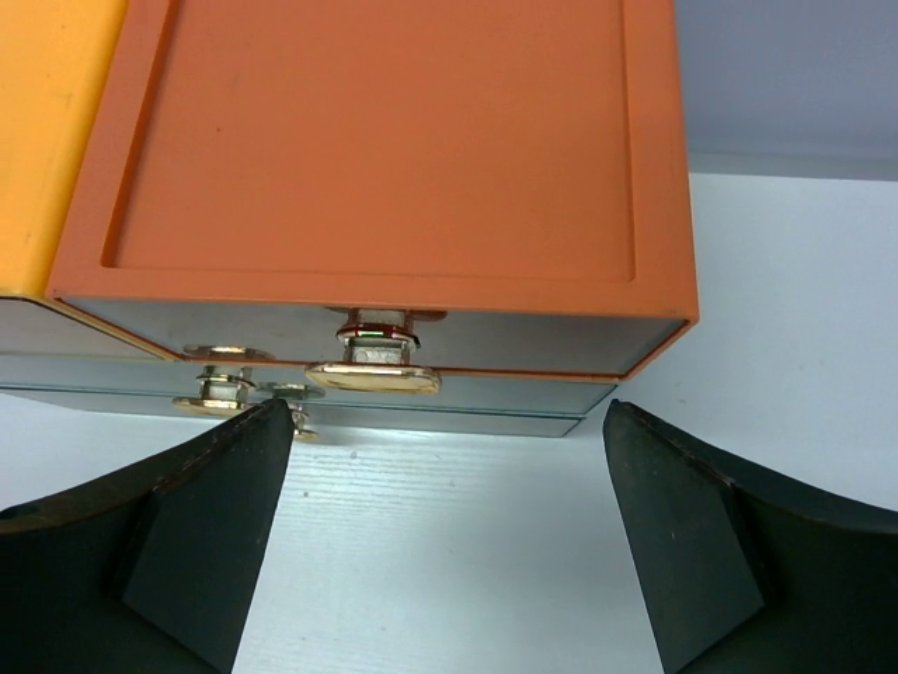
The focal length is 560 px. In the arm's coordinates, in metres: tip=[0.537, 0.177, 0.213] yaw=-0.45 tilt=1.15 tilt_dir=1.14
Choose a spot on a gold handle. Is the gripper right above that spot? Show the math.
Gold handle: at (373, 377)
Going straight down, the gripper lands at: (468, 465)
Error right in the image: about -0.021 m
Error up in the image: about 0.011 m
Image right, in the arm's axes = (cos(yaw), sin(yaw)) = (cos(-0.45), sin(-0.45)) = (0.900, -0.435)
Image up, in the arm's axes = (-sin(yaw), cos(yaw)) = (0.435, 0.900)
Move = error right * image right + error up * image up = -0.021 * (0.900, -0.435) + 0.011 * (0.435, 0.900) = (-0.014, 0.019) m
Target = tip + move = (0.537, 0.177) + (-0.014, 0.019) = (0.523, 0.196) m
Distance to move = sqrt((-0.014)^2 + 0.019^2) = 0.024 m
Lined up (within 0.02 m)? 0.024 >= 0.02, so no
